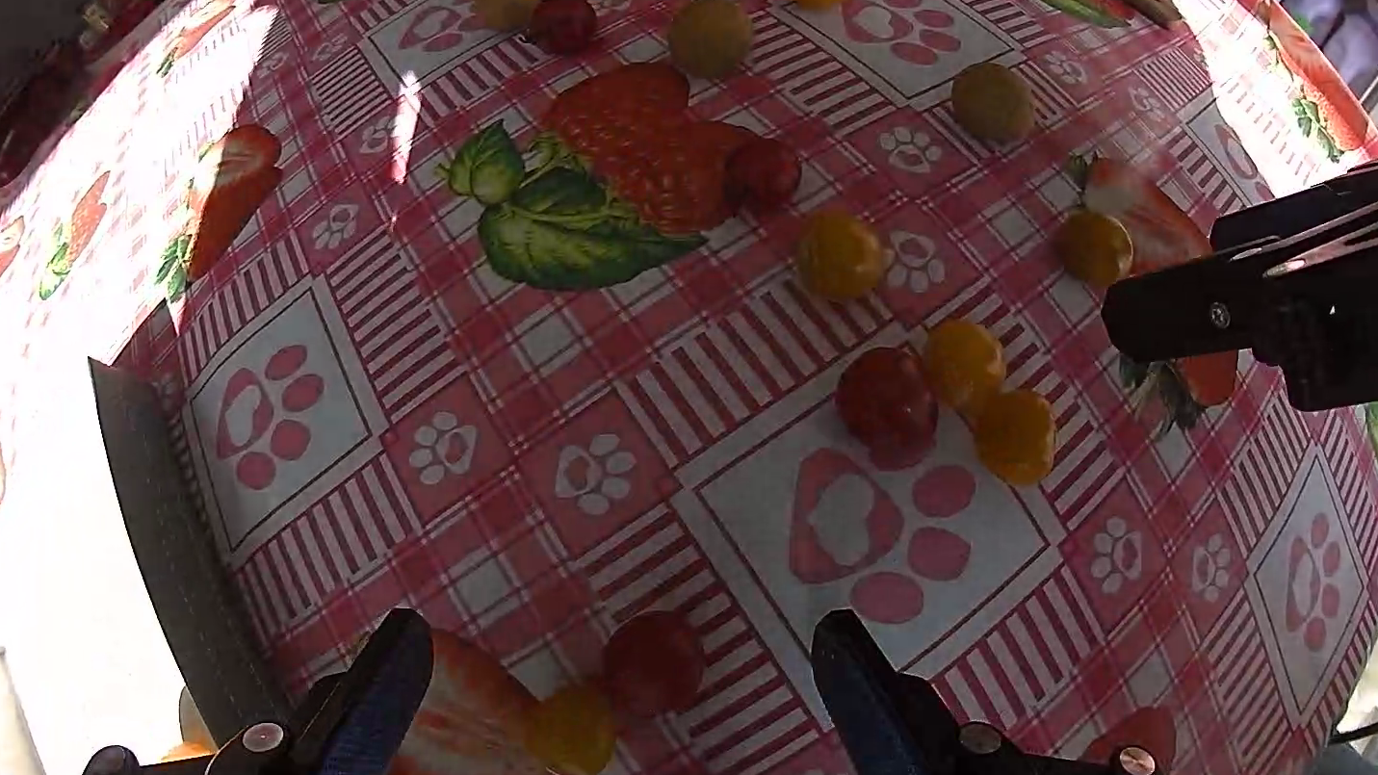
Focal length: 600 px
### Ranking the small round red fruit and the worktop by distance from the camera, which comes out farther? Answer in JSON.
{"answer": "worktop"}

### narrower than 1 centimeter, the small round red fruit? Answer in JSON.
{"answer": false}

### Estimate, in the real 3D scene, the distance from the small round red fruit seen at x=652, y=660 to the worktop seen at x=520, y=399. Use cm. Answer in JSON.
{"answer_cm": 7}

